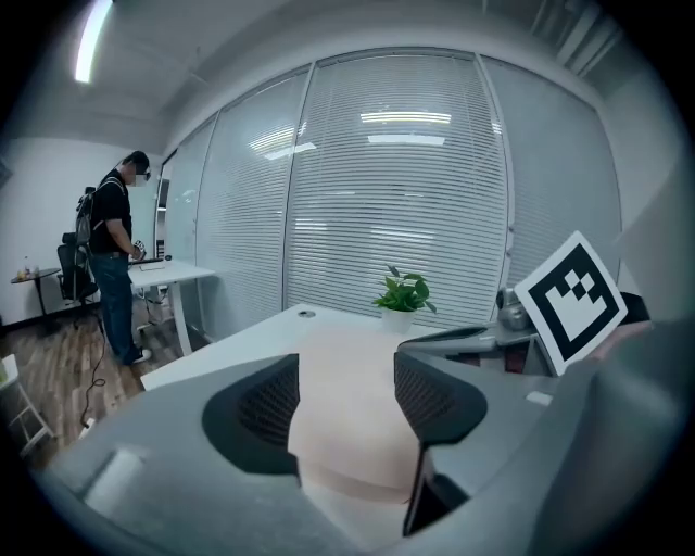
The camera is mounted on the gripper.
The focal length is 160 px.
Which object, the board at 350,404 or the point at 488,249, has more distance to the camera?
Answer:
point at 488,249
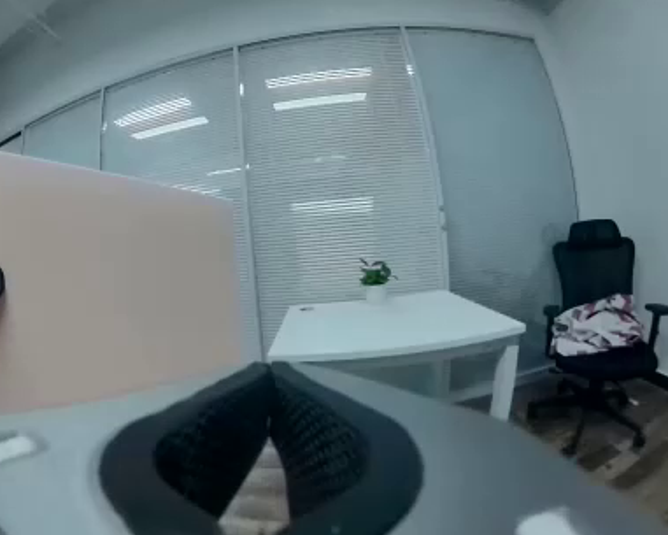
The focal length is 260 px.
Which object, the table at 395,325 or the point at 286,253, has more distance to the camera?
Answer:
point at 286,253
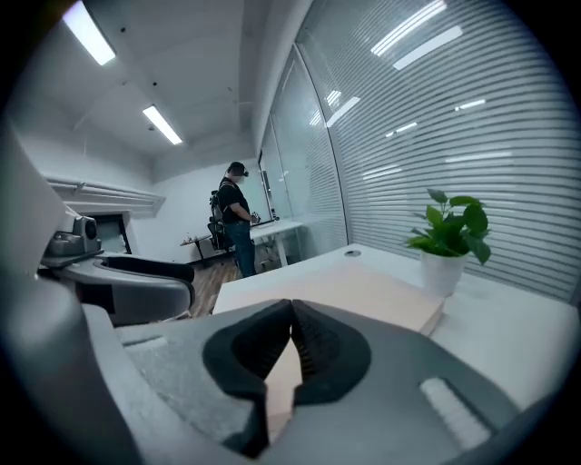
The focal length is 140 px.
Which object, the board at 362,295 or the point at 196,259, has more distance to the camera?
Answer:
point at 196,259
